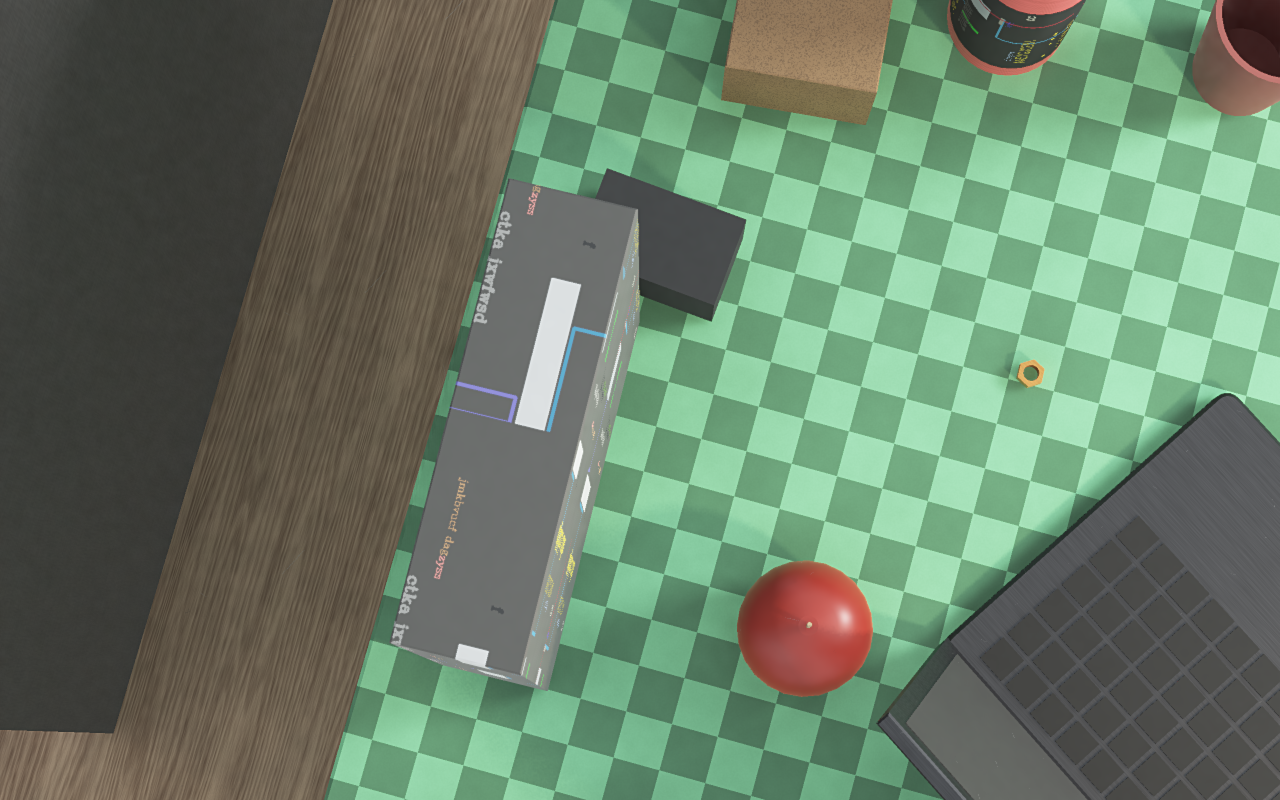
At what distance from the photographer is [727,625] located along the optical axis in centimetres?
139.5

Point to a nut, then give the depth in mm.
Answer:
(1036, 367), 1406 mm

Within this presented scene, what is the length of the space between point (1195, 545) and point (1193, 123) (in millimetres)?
227

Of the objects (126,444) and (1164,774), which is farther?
(126,444)

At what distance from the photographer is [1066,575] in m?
1.386

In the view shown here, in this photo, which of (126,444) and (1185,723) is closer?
(1185,723)

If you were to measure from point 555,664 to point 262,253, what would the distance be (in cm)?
104.9

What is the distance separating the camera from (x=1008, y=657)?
1.379 metres

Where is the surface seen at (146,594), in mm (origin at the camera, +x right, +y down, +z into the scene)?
(-422, 166, 2289)

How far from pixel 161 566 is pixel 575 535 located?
1116 mm

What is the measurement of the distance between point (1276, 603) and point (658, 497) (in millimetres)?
324

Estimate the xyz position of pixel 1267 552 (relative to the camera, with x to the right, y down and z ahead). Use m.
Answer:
(0.325, 0.079, 1.387)

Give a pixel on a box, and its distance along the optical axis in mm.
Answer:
(525, 438), 1109 mm

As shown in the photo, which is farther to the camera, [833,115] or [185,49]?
[185,49]

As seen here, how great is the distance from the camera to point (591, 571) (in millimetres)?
1398

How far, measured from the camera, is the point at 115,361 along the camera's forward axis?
194.9 cm

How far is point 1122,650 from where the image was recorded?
1.380 meters

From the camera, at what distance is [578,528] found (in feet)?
4.231

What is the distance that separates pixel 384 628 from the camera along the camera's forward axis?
1.395 meters
